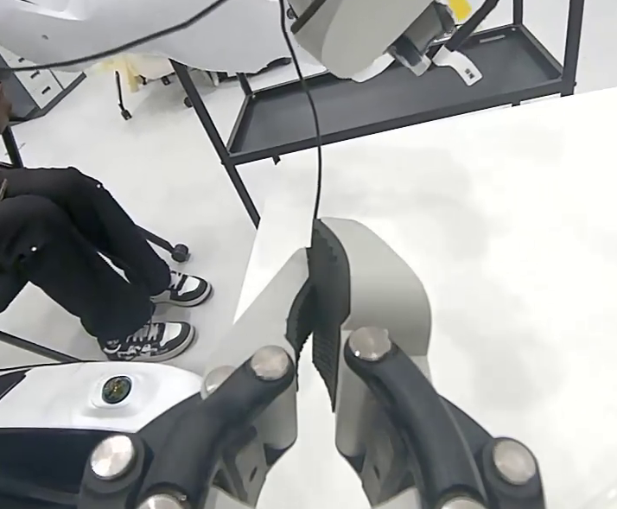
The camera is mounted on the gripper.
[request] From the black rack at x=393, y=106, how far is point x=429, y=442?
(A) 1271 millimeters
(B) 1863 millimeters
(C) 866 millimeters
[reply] C
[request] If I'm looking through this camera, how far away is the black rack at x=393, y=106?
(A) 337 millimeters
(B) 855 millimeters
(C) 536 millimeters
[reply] B
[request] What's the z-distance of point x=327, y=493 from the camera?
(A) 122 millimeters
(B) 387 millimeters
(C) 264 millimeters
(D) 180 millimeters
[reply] C
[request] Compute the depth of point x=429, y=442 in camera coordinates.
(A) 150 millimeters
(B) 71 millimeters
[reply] B
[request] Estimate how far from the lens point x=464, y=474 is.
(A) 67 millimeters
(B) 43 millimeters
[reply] A
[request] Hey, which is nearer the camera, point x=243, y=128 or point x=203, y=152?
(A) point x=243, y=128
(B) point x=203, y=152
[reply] A
